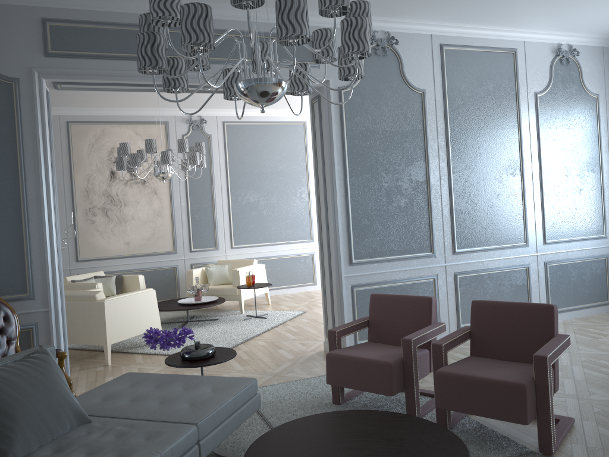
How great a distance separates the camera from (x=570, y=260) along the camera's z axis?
508 centimetres

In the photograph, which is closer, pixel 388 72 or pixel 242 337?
pixel 388 72

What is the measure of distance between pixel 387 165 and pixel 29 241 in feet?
8.95

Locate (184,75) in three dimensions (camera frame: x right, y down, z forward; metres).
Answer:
(-0.55, -0.65, 2.41)

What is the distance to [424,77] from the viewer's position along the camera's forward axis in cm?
454

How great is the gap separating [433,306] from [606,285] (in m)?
3.02

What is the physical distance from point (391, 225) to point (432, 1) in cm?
178

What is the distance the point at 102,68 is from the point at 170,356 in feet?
6.56

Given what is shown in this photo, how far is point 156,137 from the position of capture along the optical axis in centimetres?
726

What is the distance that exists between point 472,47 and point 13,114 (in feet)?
12.2

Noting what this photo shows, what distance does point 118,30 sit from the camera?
12.0 feet

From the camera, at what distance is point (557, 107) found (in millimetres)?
5064

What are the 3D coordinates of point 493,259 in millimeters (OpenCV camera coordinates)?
(1712, 365, 4767)

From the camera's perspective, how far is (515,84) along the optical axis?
16.0ft

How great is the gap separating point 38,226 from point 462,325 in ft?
11.4

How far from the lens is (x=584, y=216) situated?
5169mm

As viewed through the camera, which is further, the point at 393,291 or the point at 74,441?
the point at 393,291

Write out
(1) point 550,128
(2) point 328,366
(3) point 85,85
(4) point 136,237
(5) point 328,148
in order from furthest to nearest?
1. (4) point 136,237
2. (1) point 550,128
3. (5) point 328,148
4. (3) point 85,85
5. (2) point 328,366

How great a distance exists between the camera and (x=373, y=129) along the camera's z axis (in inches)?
171

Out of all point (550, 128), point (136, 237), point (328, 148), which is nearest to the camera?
point (328, 148)

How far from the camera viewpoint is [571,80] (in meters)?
5.13

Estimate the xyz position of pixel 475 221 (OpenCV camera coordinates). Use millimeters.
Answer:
(1526, 16, 4708)

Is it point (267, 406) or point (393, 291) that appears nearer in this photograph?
point (267, 406)
